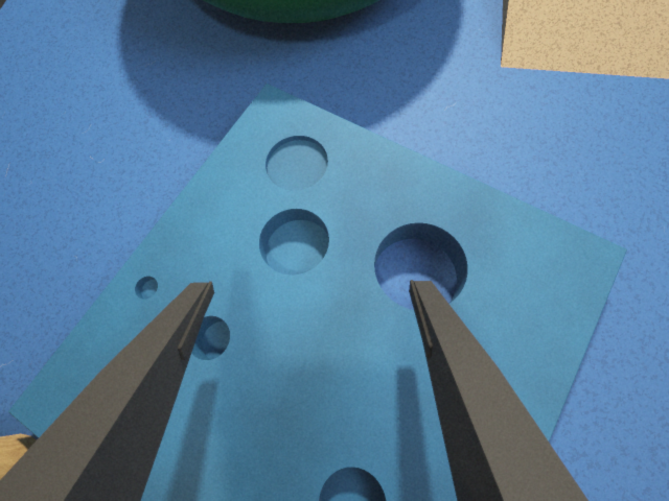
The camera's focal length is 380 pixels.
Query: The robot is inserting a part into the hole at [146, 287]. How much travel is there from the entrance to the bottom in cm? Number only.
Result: 0.6
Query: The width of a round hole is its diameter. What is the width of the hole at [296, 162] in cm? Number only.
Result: 3.4
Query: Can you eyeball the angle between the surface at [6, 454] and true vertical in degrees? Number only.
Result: 0
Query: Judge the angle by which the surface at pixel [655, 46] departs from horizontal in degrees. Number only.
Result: 16
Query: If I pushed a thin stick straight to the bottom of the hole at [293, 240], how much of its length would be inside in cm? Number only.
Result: 1.5
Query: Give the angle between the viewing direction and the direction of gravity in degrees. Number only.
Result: 19
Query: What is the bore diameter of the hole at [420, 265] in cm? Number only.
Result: 4.4
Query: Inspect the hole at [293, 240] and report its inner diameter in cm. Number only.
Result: 3.5
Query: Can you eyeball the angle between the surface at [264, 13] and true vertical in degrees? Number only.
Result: 31
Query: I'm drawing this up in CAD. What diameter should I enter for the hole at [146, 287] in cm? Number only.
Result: 1.2
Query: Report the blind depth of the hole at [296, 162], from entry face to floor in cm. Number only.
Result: 0.4
